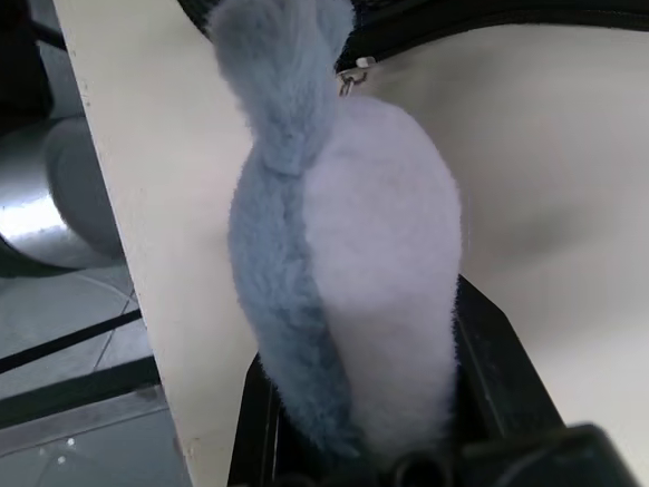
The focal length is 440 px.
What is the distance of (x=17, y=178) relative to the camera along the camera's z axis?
219mm

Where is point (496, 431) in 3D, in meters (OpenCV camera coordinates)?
(0.022, 0.024, 0.055)

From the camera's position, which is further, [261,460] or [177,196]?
[177,196]

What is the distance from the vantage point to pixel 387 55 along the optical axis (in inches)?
4.84

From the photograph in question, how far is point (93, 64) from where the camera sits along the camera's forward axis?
0.13 meters

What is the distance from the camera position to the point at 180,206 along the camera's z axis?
0.14 meters

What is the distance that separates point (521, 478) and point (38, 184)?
0.24 meters

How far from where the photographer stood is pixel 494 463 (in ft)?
0.16

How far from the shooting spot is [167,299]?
0.14 m

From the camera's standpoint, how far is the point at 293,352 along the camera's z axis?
0.06 metres

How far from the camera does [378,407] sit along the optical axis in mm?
61

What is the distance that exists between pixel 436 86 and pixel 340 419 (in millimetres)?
106

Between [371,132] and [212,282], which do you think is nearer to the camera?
[371,132]

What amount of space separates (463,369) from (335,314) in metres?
0.02

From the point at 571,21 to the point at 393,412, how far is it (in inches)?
4.89

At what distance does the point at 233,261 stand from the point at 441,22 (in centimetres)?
9.6

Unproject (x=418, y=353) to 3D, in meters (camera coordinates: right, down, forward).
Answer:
(0.013, 0.015, 0.060)

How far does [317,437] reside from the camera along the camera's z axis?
0.211 ft

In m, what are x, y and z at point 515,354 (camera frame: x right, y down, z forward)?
(0.028, 0.017, 0.065)

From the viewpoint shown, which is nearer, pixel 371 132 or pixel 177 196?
pixel 371 132

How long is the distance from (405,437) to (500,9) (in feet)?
0.38
